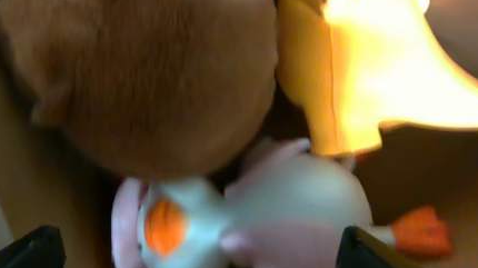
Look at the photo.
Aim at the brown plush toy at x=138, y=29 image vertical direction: up
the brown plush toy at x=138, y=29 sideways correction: 1.6 cm left
